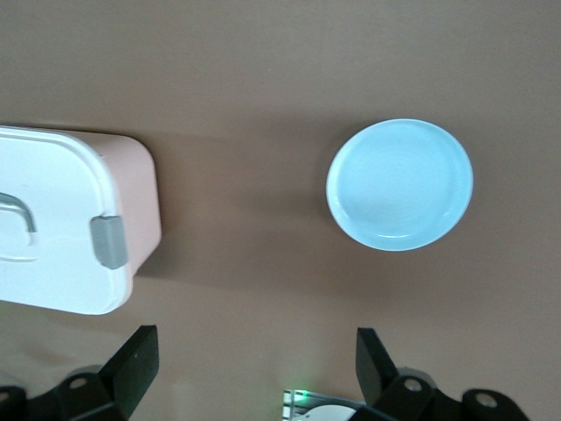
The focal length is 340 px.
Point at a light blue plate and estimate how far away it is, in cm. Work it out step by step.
Position in the image: (400, 179)
Endpoints: (327, 185), (472, 185)
Apparent size = 472 − 327 = 145 px
Actual size ≈ 18.5 cm
Depth = focal length × actual size ÷ apparent size = 340 × 18.5 ÷ 145 = 43.4 cm
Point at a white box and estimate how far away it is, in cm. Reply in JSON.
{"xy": [81, 228], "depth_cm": 39.5}
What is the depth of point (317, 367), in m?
0.62
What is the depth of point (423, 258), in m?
0.50
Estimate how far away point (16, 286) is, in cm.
45.1
